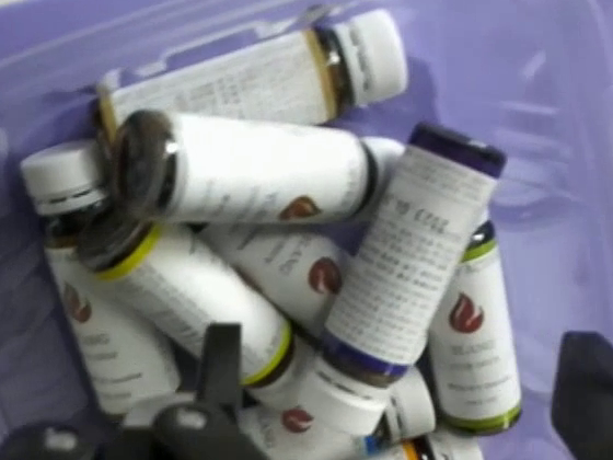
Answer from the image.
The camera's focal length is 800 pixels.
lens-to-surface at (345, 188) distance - 0.199 m
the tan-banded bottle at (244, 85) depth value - 0.197 m
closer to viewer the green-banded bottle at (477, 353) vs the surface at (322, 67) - The surface at (322, 67)
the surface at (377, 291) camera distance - 0.198 m
